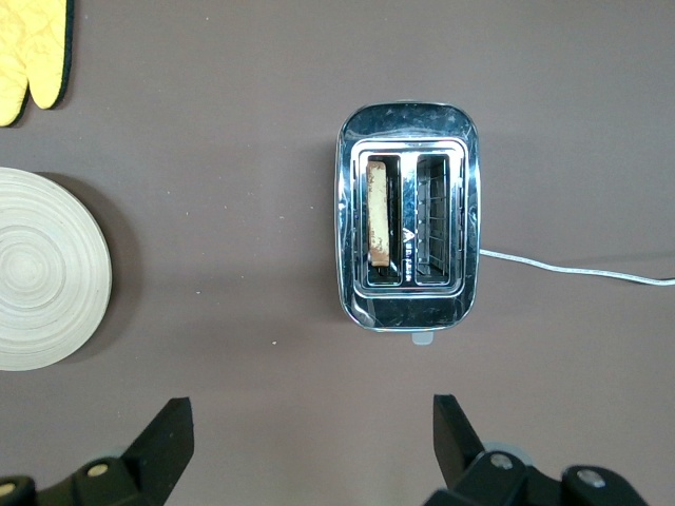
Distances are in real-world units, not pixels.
[INFO] point (313,244)–point (633,95) distance: 51.5 centimeters.
[INFO] point (266,484) camera depth: 66.2 centimeters.
[INFO] deeper of point (454,434) and point (302,374): Point (302,374).
[INFO] viewer distance to point (25,18): 57.9 centimeters.
[INFO] point (204,404) range from camera: 65.0 centimeters.
[INFO] viewer distance to point (313,244): 62.1 centimeters.
